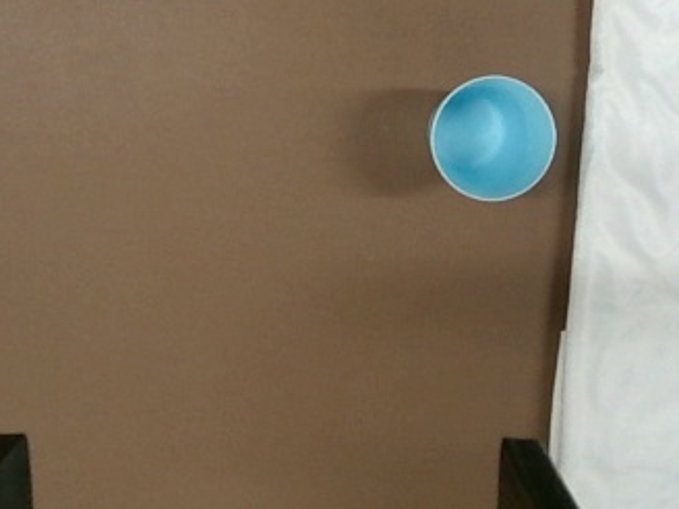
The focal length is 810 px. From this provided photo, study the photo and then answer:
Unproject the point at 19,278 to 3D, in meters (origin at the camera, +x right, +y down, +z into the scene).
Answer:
(-0.232, 0.017, 0.576)

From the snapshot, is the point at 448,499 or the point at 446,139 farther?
the point at 448,499

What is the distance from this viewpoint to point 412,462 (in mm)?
615

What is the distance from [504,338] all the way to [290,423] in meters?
0.17

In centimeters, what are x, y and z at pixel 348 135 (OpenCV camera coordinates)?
(0.6, -8.5, 56.5)

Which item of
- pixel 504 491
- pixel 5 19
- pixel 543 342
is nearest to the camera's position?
pixel 504 491

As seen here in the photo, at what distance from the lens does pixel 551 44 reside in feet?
1.83

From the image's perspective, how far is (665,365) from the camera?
59.3 centimetres

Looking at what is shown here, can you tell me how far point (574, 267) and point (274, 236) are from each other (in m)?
0.21

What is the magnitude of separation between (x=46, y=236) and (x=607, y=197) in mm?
400

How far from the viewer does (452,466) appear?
616 millimetres

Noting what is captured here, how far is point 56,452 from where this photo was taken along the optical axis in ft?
1.98

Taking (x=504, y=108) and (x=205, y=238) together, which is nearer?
(x=504, y=108)

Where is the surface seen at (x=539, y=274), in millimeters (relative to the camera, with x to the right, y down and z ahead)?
(144, 13, 590)

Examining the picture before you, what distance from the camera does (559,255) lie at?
588mm

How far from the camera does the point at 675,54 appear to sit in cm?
55.5

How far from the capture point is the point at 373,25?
551 millimetres

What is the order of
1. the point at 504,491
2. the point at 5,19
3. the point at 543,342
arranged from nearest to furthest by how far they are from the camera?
the point at 504,491, the point at 5,19, the point at 543,342

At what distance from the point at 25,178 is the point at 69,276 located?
76 millimetres

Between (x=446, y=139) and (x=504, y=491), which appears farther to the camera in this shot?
(x=446, y=139)

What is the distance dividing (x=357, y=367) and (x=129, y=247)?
0.614ft

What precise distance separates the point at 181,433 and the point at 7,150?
0.24 m

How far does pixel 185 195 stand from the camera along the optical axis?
0.57 meters
